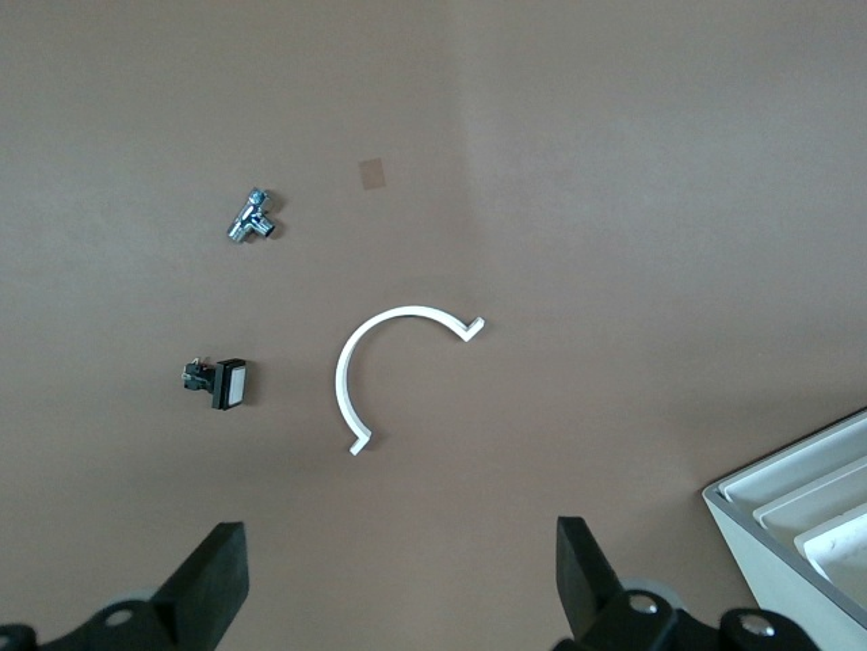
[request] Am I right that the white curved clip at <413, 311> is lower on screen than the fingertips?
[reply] no
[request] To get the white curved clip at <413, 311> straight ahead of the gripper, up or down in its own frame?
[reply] up
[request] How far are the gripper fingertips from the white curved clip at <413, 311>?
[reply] approximately 399 mm
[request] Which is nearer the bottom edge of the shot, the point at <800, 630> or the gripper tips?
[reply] the point at <800, 630>
